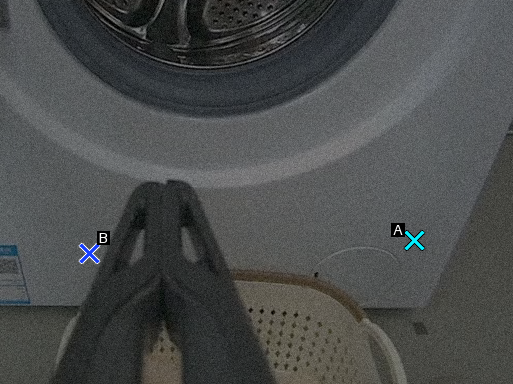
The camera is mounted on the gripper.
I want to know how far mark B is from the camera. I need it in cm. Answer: 59.2 centimeters
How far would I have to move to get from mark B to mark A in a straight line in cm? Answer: 38.7 centimeters
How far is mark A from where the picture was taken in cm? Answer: 64.1 centimeters
